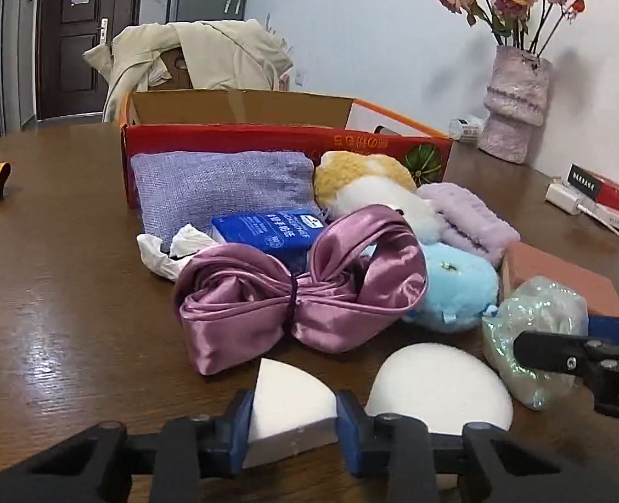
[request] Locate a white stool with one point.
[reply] I can't answer that: there isn't a white stool in the photo.
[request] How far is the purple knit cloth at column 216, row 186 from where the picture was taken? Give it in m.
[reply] 0.291 m
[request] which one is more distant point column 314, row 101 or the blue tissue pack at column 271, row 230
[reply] point column 314, row 101
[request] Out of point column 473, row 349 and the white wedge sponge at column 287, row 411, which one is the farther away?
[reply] point column 473, row 349
